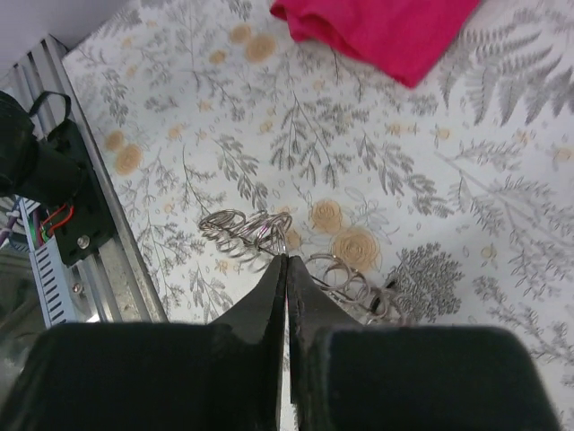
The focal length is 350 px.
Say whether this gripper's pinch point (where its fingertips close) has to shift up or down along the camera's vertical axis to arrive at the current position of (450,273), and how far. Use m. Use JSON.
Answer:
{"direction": "down", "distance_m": 0.023}

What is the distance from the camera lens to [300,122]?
1.157 feet

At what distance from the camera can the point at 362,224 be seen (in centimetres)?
30.1

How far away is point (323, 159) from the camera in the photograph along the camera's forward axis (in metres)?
0.332

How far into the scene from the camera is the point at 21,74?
0.549m

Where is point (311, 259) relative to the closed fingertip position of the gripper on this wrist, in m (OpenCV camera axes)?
(0.019, 0.017, 0.157)

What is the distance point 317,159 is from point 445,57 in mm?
152

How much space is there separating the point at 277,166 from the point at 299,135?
0.038 meters

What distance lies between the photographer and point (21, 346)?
380mm

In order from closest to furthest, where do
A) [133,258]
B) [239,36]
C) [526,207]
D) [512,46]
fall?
1. [526,207]
2. [512,46]
3. [133,258]
4. [239,36]

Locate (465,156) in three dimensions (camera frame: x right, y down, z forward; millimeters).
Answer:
(146, -52, 291)

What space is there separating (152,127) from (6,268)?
250 millimetres

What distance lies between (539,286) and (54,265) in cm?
47.4

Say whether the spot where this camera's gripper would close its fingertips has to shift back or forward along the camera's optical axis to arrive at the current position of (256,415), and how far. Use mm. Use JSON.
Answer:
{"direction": "back", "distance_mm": 93}

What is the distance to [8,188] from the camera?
13.35 inches

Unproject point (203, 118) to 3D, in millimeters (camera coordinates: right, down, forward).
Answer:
(-99, -115, 397)

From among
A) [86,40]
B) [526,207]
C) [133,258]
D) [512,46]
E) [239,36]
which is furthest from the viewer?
[86,40]

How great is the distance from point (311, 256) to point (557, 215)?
0.618ft

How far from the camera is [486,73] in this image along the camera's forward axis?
1.005ft

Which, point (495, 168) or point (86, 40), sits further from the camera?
point (86, 40)

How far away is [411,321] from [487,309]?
2.13 inches

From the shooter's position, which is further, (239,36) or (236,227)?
(239,36)

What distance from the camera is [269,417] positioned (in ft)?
0.229

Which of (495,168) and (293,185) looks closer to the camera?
(495,168)

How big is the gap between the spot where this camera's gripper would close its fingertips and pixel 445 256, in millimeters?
173

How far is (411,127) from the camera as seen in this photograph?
31.4cm

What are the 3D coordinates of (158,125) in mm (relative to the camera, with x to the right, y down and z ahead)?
(-157, -112, 417)
